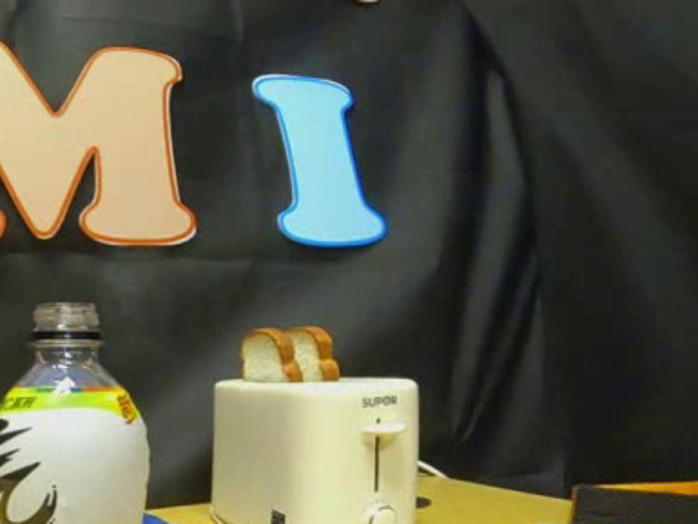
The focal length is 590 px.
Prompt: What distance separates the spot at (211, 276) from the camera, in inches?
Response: 28.0 in

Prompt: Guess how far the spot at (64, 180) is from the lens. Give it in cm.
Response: 61.9 cm

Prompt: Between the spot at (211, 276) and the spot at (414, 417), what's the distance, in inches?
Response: 14.0 in

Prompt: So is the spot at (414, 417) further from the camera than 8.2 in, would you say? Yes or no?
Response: yes

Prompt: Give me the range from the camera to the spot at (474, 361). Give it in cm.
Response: 86.2 cm

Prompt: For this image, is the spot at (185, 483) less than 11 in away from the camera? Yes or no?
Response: no

